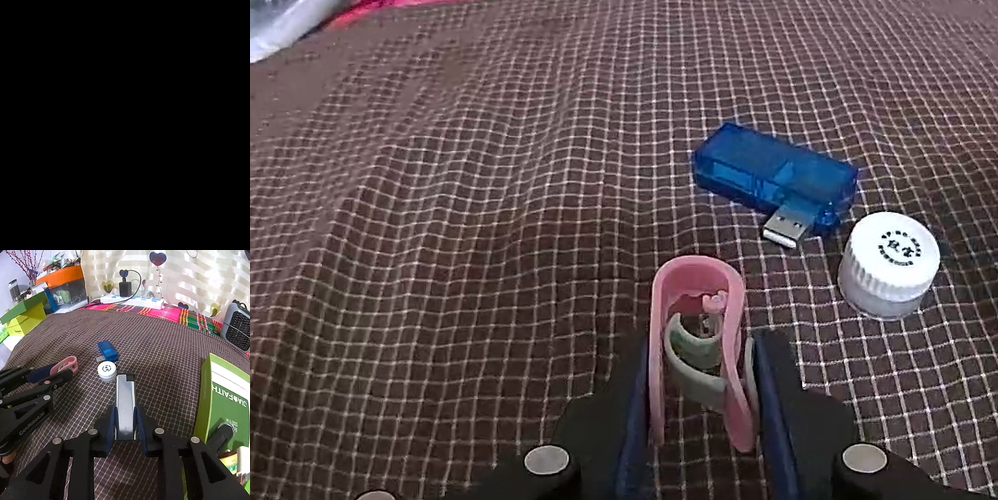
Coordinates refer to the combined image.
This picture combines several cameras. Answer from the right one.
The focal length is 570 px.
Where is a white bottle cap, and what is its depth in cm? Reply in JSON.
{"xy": [886, 264], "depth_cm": 14.5}
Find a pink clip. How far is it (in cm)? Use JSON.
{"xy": [700, 315], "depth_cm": 12.9}
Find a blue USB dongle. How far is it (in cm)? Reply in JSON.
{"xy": [774, 181], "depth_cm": 17.8}
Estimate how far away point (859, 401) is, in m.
0.137
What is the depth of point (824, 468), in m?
0.077
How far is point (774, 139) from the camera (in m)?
0.191
